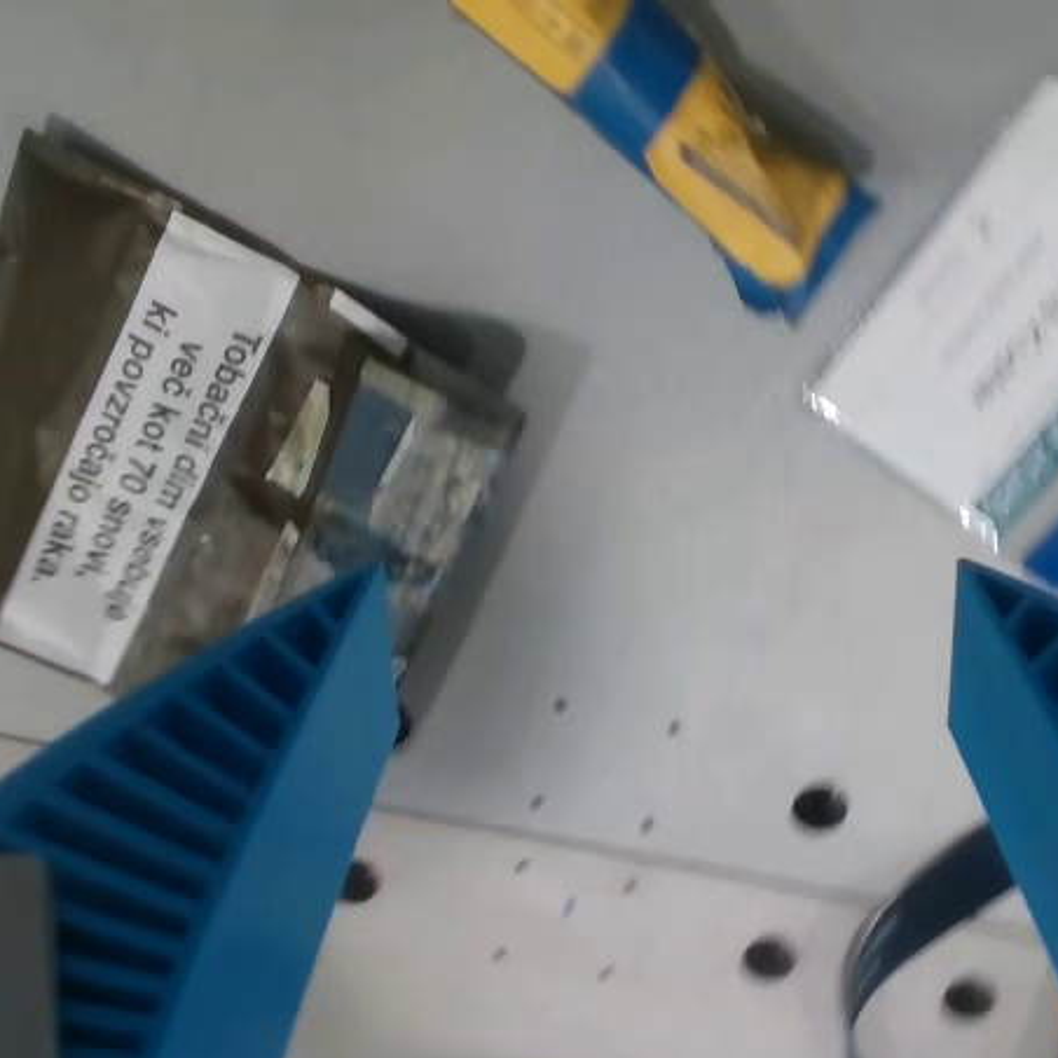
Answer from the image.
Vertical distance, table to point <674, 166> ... 0.030 m
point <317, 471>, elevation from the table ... 0.017 m
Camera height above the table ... 0.381 m
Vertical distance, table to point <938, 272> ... 0.000 m
